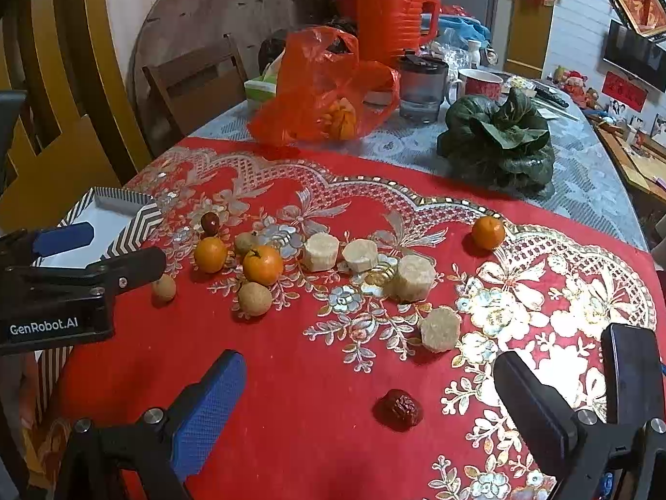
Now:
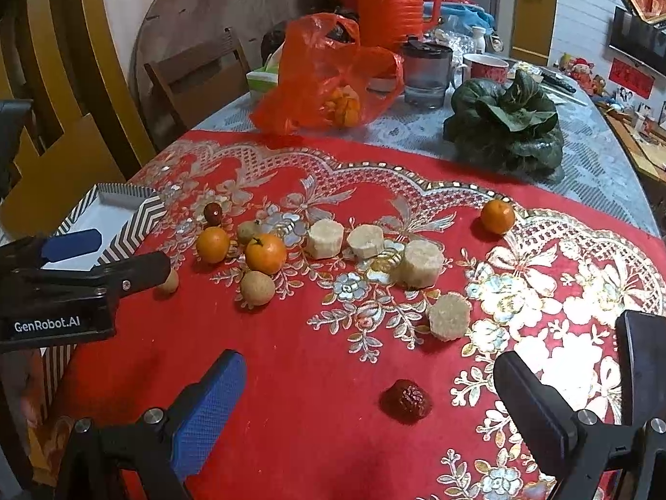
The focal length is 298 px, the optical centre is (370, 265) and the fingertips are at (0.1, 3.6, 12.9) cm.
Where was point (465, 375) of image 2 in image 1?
[455, 385]
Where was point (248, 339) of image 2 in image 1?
[246, 347]
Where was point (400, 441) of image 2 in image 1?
[393, 447]
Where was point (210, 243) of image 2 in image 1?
[208, 253]
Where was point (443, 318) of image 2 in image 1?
[435, 331]
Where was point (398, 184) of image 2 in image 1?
[391, 199]
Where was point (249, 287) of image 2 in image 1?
[247, 298]
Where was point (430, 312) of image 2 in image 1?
[421, 325]
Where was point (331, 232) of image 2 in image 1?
[327, 246]
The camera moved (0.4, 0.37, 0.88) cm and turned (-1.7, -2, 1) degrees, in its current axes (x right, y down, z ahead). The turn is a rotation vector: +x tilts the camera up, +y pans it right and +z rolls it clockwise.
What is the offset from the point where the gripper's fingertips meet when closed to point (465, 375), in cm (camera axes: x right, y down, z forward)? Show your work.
Match in image 1: (455, 385)
Lens distortion: small
Corrected for the turn = (455, 385) rotated by (1.7, 2, -1) degrees = (467, 374)
Parallax in x = 467 - 465 = 2 px, too small to triangulate
Depth ~ 18.6 cm
Right of the camera ~ 6.5 cm
Down from the camera ~ 7.5 cm
From the fingertips = (right, down, depth) - fingertips = (6.5, 7.5, 18.6) - (0.1, 3.6, 12.9) = (6.4, 3.9, 5.7) cm
Between the fingers? no
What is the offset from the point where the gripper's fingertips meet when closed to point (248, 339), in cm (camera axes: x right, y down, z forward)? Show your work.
Match in image 1: (246, 347)
Lens distortion: too large to triangulate
Depth ~ 20.9 cm
Right of the camera ~ -9.3 cm
Down from the camera ~ 5.6 cm
From the fingertips = (right, down, depth) - fingertips = (-9.3, 5.6, 20.9) - (0.1, 3.6, 12.9) = (-9.4, 2.0, 8.0) cm
Between the fingers? no
